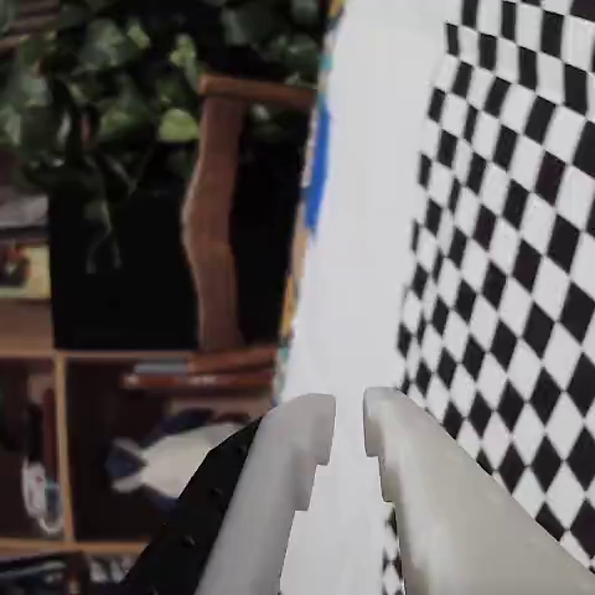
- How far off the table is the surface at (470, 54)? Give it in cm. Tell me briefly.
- It's 0.0 centimeters up.
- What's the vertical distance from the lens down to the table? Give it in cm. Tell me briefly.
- It's 16.9 centimeters up.
